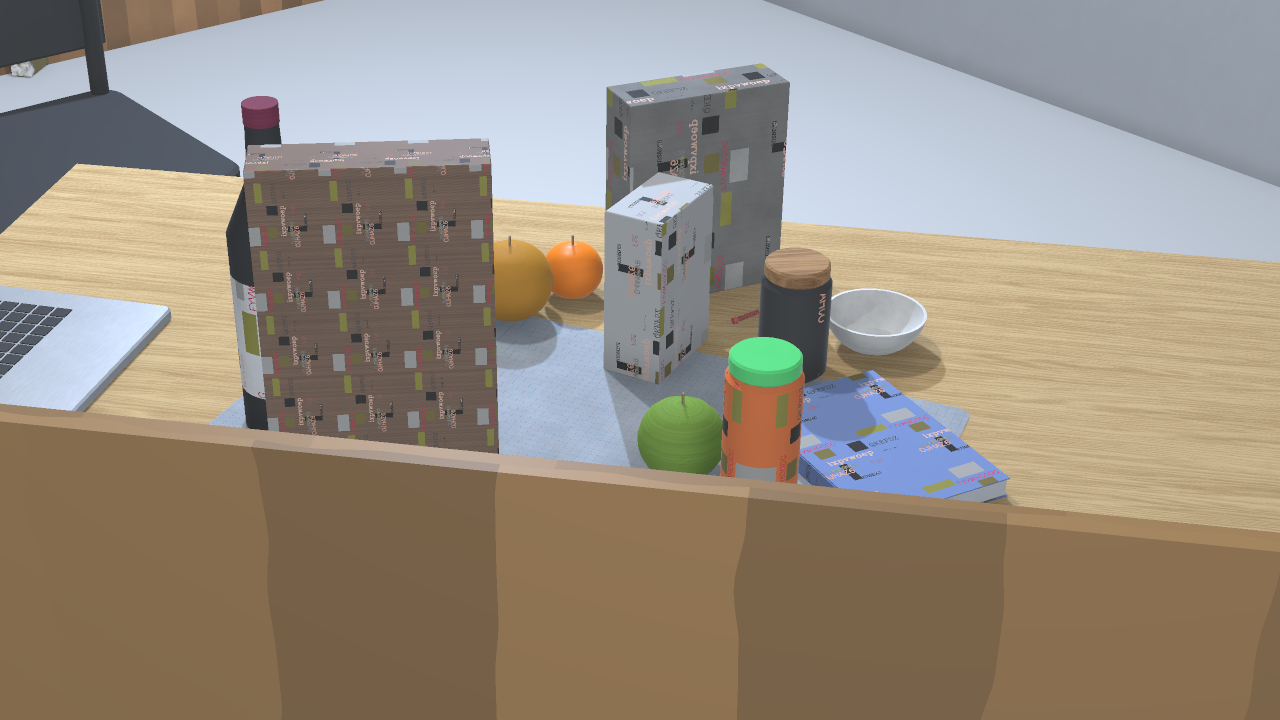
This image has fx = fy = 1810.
Question: Work out how long the box at (657, 276) is. Tell me briefly.
Answer: Roughly 0.19 metres at its longest.

Question: depth of the bowl
Tell me briefly.
Answer: Approximately 1.79 metres.

Question: Tell me the distance from the viewpoint to the box at (657, 276). Tell me briefly.
Answer: Estimated at 1.64 metres.

